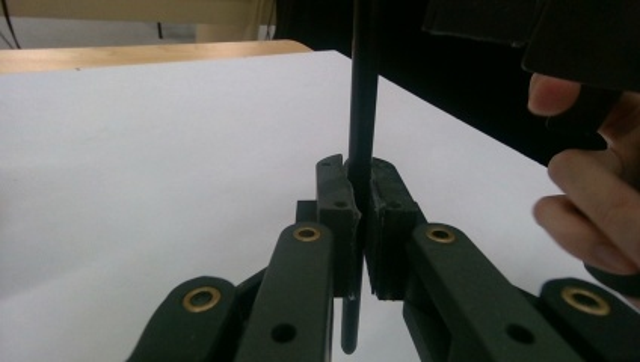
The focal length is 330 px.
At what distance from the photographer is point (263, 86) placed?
1.297 feet

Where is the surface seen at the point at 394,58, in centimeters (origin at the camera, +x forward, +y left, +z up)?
(107.7, -25.2, 40.4)

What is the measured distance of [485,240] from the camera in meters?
0.278

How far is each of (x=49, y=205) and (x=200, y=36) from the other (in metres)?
2.284

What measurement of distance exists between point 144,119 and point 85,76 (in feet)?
0.301

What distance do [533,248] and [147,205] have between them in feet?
1.032

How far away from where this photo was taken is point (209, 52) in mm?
483

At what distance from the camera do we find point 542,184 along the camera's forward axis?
0.382m

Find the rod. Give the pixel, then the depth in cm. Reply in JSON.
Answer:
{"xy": [363, 113], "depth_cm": 8.6}

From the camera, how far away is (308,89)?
0.421 meters

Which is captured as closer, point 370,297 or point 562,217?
point 562,217

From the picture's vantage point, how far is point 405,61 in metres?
1.049

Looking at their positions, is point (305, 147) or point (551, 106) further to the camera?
point (305, 147)

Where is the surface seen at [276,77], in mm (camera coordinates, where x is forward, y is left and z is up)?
(427, 54, 134)

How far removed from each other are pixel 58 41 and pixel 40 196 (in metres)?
2.097

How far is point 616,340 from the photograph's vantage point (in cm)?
4.9

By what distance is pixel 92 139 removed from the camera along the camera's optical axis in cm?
24.7

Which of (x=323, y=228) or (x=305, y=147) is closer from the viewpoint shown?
(x=323, y=228)
